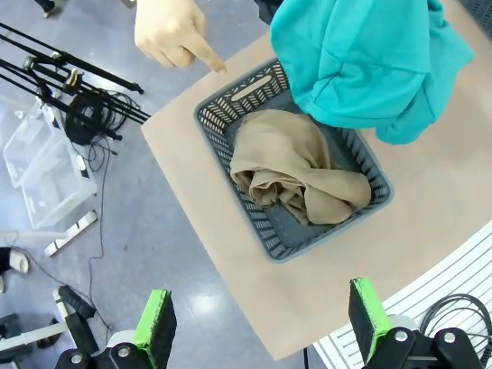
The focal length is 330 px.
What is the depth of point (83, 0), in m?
2.058
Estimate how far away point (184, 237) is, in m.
1.608
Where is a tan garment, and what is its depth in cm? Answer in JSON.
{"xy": [281, 160], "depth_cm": 45.5}
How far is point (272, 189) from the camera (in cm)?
56.8
